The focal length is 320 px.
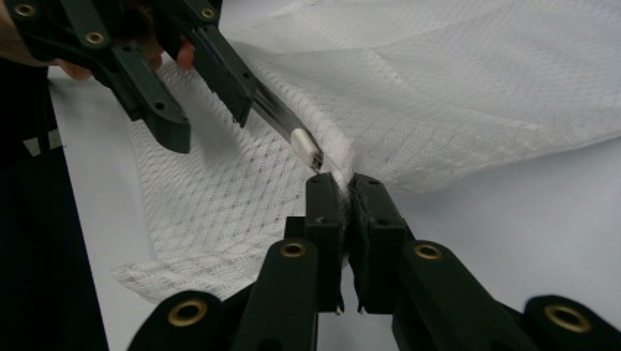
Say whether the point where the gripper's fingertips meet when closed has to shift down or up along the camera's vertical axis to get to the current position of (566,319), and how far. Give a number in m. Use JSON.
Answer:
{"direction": "down", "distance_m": 0.018}

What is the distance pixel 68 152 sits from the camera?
0.234m

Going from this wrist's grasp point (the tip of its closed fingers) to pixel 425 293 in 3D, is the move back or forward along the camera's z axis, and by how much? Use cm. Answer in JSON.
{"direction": "back", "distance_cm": 5.5}

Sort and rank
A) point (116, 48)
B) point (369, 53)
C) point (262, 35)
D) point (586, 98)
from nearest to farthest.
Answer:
point (116, 48)
point (586, 98)
point (369, 53)
point (262, 35)

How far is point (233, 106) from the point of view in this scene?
142mm

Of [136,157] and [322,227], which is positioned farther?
[136,157]

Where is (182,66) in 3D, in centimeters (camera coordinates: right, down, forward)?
(-7.3, -6.2, 18.0)

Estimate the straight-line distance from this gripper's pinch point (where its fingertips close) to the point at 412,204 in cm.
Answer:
6.2

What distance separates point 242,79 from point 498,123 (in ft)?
0.462

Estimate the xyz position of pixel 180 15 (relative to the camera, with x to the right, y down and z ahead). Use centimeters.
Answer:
(-6.3, -7.8, 15.4)

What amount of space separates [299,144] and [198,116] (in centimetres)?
10.8

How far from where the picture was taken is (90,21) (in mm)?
121

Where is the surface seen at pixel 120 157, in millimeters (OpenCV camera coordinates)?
(-132, -13, 221)

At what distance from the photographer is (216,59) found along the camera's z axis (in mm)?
136

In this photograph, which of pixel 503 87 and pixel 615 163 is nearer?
pixel 615 163

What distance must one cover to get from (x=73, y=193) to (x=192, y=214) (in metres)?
0.094

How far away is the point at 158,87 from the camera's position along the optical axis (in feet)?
0.375

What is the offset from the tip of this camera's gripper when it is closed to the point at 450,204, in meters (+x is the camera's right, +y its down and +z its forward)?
(0.059, 0.007, 0.041)

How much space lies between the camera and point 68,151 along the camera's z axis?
0.769 feet

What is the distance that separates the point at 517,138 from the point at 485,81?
59 mm

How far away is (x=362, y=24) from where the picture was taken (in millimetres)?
284

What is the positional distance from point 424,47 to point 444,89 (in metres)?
0.053

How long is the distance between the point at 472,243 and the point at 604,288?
48mm

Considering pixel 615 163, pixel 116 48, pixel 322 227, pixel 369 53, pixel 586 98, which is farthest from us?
pixel 369 53

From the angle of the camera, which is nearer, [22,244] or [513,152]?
[513,152]

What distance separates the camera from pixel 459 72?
21.8 centimetres

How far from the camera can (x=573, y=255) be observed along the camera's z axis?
13.2cm
